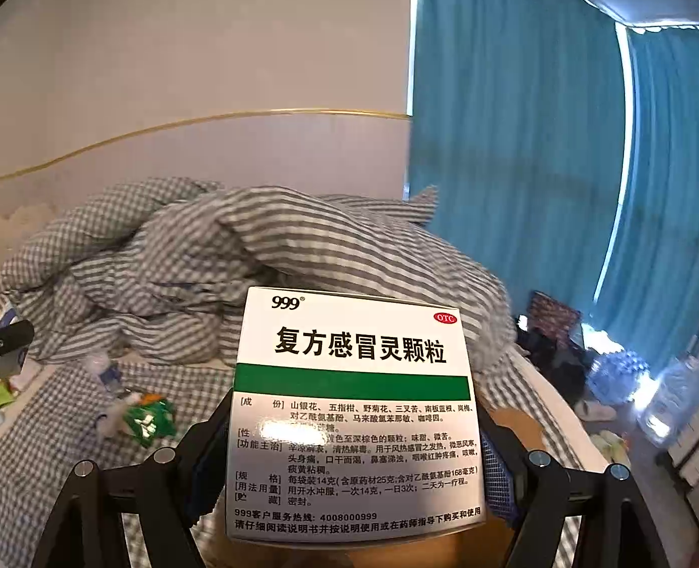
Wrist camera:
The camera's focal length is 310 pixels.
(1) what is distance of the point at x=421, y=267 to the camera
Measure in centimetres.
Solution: 43cm
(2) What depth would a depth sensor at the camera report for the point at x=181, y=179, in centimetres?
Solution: 62cm
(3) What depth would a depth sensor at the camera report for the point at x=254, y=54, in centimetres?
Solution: 105cm
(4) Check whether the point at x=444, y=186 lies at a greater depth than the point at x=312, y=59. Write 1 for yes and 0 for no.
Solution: 1
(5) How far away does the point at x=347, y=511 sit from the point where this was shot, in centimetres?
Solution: 6cm
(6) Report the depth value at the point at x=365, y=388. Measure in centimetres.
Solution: 8cm
